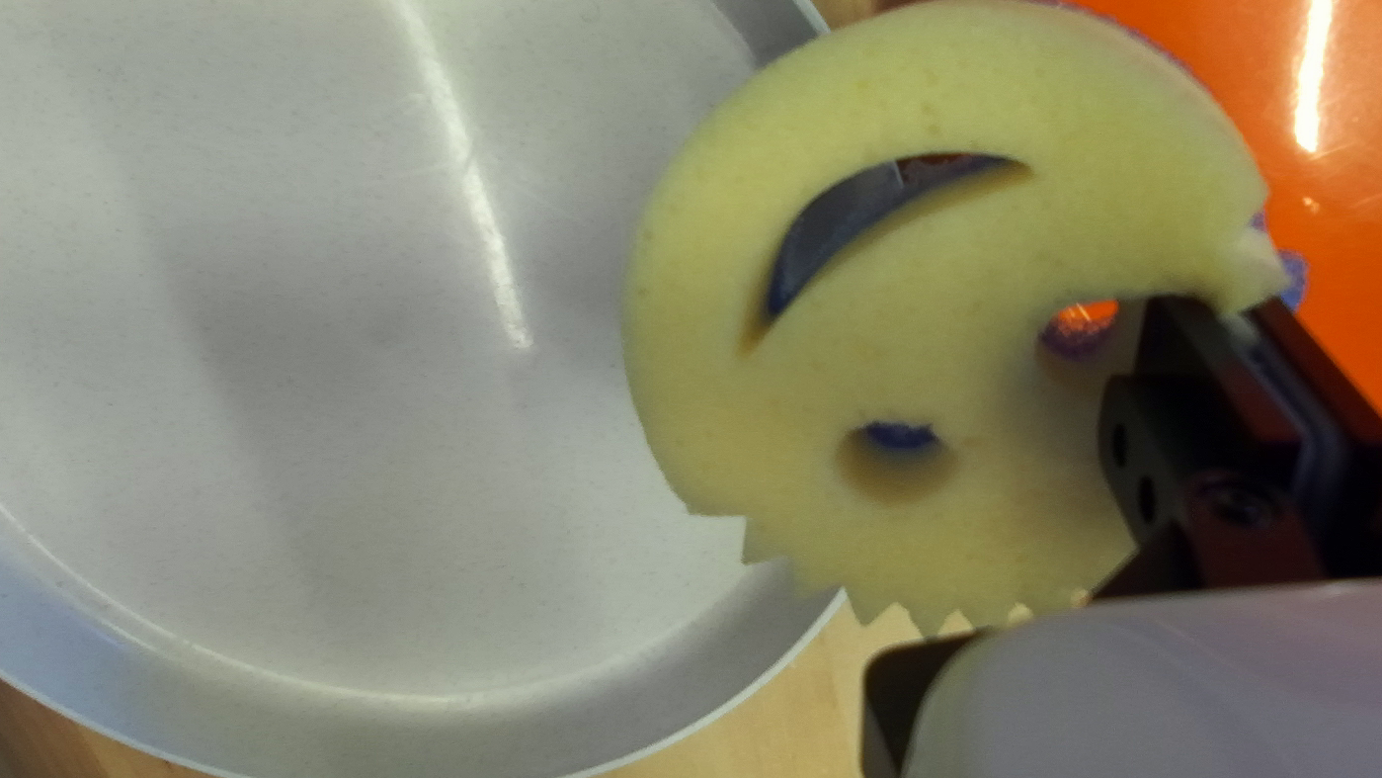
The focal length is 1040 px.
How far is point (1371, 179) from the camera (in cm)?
23.4
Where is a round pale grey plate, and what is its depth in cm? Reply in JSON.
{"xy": [277, 315], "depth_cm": 24.0}
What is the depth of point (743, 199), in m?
0.14
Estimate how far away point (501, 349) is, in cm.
24.5
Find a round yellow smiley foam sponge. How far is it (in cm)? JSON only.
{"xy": [946, 315], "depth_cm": 15.0}
